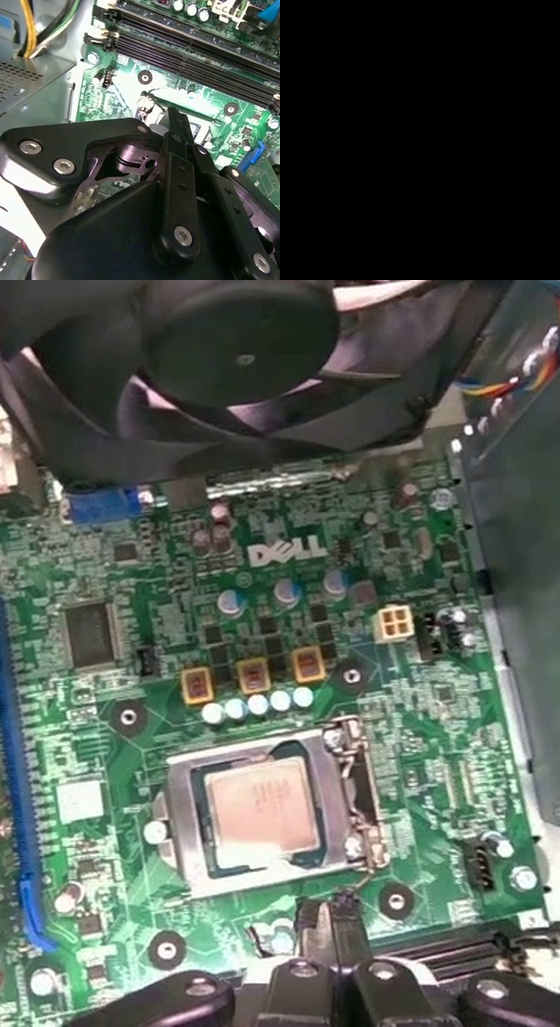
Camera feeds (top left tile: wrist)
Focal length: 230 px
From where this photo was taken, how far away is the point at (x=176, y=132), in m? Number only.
0.128
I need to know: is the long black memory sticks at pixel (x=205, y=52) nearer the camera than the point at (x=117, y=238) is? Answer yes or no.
no
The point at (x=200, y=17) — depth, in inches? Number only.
5.6
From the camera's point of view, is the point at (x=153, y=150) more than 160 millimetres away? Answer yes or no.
no
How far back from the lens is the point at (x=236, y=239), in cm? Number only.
6.9
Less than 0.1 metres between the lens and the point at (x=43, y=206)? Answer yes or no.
yes
